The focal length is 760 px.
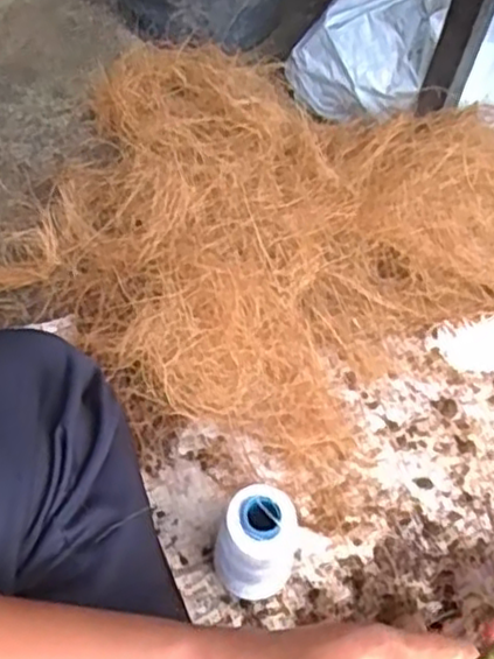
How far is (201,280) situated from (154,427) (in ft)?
0.40

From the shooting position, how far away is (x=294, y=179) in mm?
655

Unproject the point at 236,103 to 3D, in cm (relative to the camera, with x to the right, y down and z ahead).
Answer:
(-0.9, -20.0, 65.6)

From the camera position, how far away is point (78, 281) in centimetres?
67.7

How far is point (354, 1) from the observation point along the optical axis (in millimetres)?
742

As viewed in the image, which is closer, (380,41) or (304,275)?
(304,275)

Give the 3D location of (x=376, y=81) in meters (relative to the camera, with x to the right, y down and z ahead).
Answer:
(0.127, -0.243, 0.732)

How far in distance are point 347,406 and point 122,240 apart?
0.24m

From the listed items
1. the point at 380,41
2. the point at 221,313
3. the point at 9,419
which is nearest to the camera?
the point at 9,419

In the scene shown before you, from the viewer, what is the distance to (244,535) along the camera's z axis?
0.49 metres

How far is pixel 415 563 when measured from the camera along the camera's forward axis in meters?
0.59

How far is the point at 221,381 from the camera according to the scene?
0.60 meters

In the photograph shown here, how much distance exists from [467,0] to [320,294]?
27.1 cm

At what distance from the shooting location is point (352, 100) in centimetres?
76.9

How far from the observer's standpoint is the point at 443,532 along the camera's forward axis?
1.997 feet

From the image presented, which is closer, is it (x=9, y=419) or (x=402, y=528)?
(x=9, y=419)

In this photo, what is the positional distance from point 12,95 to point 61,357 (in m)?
0.44

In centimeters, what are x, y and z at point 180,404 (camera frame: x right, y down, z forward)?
(-5.1, 5.6, 58.6)

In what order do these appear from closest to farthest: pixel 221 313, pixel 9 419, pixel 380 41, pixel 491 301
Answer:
pixel 9 419
pixel 221 313
pixel 491 301
pixel 380 41

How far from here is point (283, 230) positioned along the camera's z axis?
65.0 centimetres

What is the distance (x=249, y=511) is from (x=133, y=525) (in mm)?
72

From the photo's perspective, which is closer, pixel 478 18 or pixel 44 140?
pixel 478 18

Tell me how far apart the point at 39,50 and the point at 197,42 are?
211 mm
